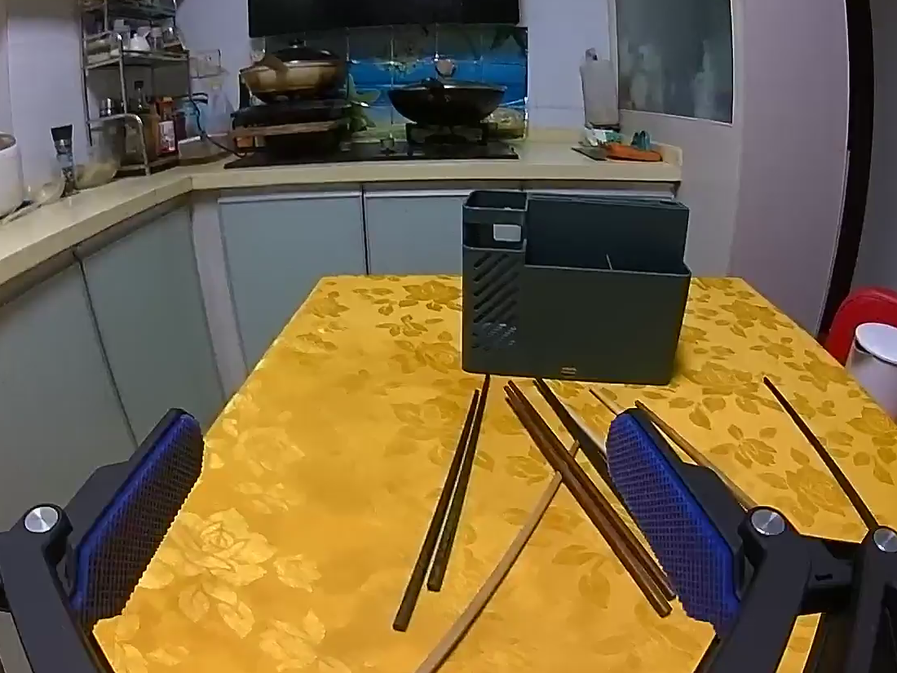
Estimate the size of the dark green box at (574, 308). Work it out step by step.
True size ≈ 17.2 cm
Endpoints: (571, 379), (579, 195)
Size in the image = sqrt((579 - 571)^2 + (379 - 195)^2) = 184 px
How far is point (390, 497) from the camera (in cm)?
32.7
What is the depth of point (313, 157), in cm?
123.4
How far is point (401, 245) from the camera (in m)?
1.174
